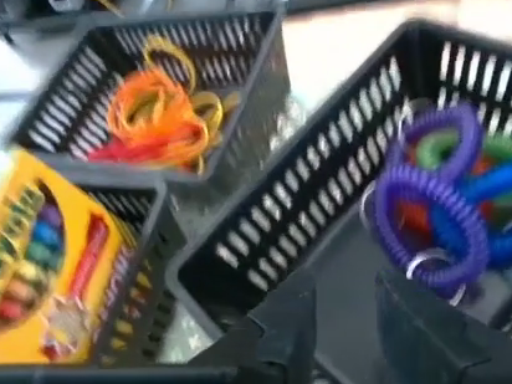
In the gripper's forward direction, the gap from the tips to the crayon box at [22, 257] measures 3.2 cm.
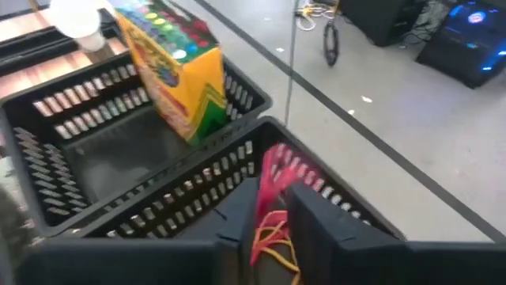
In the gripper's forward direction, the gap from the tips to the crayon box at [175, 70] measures 5.4 cm.
